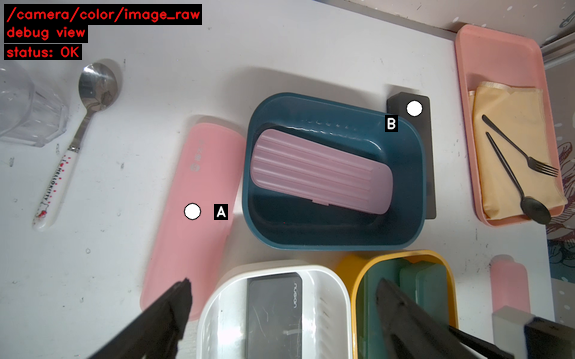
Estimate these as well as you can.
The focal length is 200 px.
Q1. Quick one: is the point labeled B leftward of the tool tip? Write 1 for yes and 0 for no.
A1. 0

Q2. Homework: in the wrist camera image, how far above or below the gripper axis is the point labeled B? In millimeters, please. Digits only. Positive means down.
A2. -29

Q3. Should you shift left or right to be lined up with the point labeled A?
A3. left

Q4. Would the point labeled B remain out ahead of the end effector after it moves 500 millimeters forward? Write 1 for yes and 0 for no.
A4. 0

